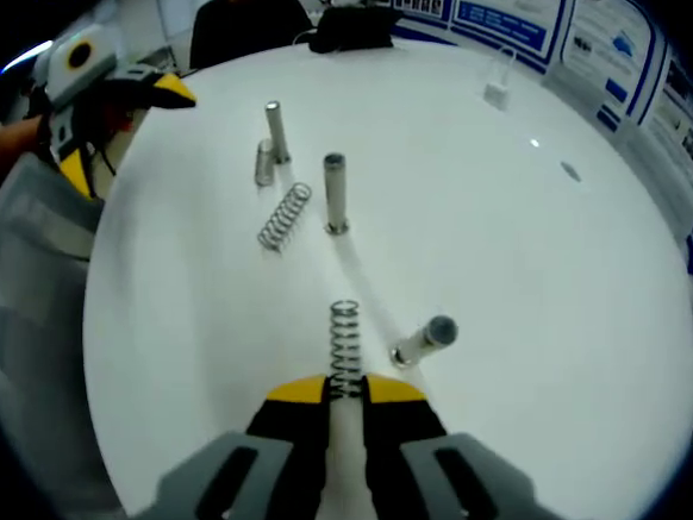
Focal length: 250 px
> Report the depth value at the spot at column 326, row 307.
14.1 cm
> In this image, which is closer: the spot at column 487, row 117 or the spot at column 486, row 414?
the spot at column 486, row 414
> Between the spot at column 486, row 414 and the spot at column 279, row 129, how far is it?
24.4 cm
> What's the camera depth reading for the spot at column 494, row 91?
27.5 cm
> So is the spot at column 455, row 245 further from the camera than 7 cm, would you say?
yep
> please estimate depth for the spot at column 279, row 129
17.6 cm
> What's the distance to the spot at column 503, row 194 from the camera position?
19.2 cm
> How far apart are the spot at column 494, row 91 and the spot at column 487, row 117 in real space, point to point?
6.6 cm
